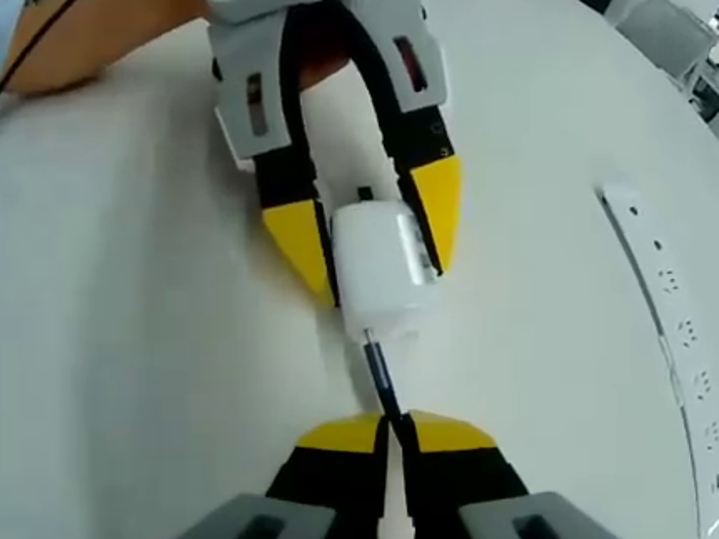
viewer distance to the point at [489, 269] - 17 cm
camera proximity the point at [643, 24] vs the point at [376, 232] - the point at [376, 232]
closer to viewer the point at [673, 344] vs the point at [272, 52] - the point at [272, 52]
the point at [566, 441] depth estimate - 13 cm
the point at [287, 307] distance to camera - 15 cm
estimated 3D distance, the point at [287, 307] to the point at [489, 269] - 10 cm
the point at [643, 24] ↔ the point at [673, 344] distance - 204 cm
